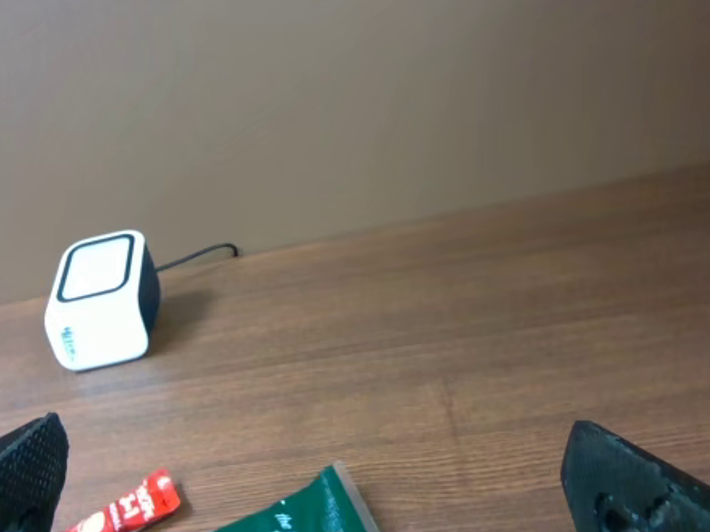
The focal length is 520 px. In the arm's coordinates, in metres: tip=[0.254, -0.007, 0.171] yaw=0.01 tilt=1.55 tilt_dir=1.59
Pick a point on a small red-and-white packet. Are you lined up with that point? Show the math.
Small red-and-white packet: at (148, 504)
Where the gripper would land if lowered vertically: below the image
Gap right in the image ≈ -0.141 m
Gap up in the image ≈ 0.142 m
Image right, in the arm's axes = (cos(yaw), sin(yaw)) = (cos(0.01), sin(0.01)) = (1.000, 0.010)
Image up, in the arm's axes = (-sin(yaw), cos(yaw)) = (-0.010, 1.000)
Move = gap right · image right + gap up · image up = -0.141 · (1.000, 0.010) + 0.142 · (-0.010, 1.000) = (-0.142, 0.141) m
Goal = tip + move = (0.254, -0.007) + (-0.142, 0.141) = (0.112, 0.134) m
Length of the move = √((-0.142)² + 0.141²) = 0.200 m
Lined up (within 0.02 m)? 0.200 ≥ 0.02, so no
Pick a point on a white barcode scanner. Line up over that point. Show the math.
White barcode scanner: at (105, 290)
Where the gripper would land if lowered vertically: below the image
Gap right in the image ≈ -0.225 m
Gap up in the image ≈ 0.337 m
Image right, in the arm's axes = (cos(yaw), sin(yaw)) = (cos(0.01), sin(0.01)) = (1.000, 0.010)
Image up, in the arm's axes = (-sin(yaw), cos(yaw)) = (-0.010, 1.000)
Move = gap right · image right + gap up · image up = -0.225 · (1.000, 0.010) + 0.337 · (-0.010, 1.000) = (-0.228, 0.335) m
Goal = tip + move = (0.254, -0.007) + (-0.228, 0.335) = (0.026, 0.328) m
Length of the move = √((-0.228)² + 0.335²) = 0.405 m
Lined up before moving (within 0.02 m)? 0.405 ≥ 0.02, so no
